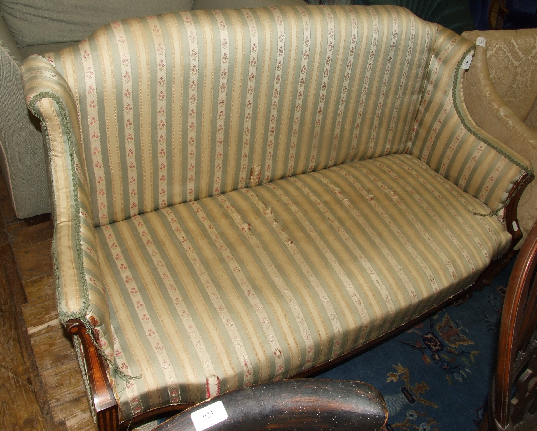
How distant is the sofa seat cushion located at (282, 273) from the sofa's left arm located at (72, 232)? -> 0.62 meters
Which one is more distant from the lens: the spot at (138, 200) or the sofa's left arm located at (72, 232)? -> the spot at (138, 200)
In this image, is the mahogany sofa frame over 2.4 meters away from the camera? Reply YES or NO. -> NO
